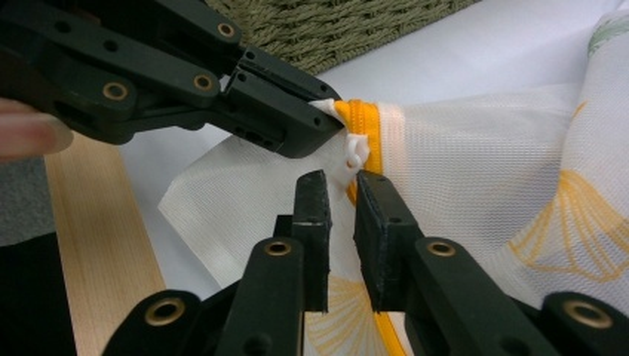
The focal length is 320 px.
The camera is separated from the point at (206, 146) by 185 millimeters.
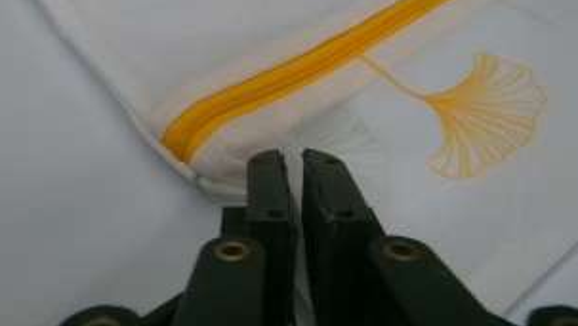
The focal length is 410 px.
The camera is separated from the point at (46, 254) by 103 millimeters.
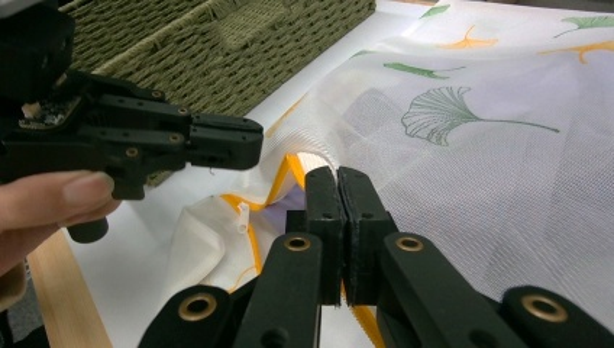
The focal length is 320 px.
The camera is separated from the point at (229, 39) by 306 millimeters.
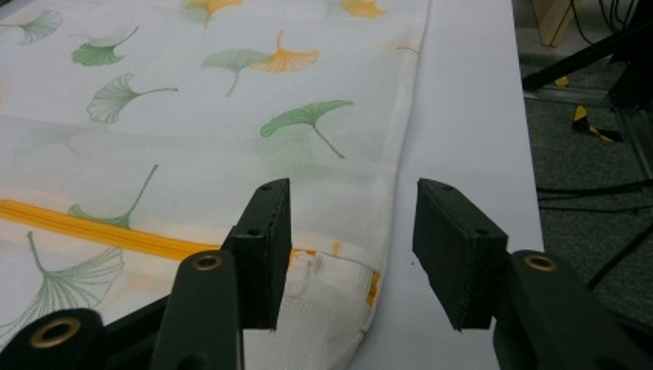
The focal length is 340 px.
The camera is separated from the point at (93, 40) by 292 millimeters.
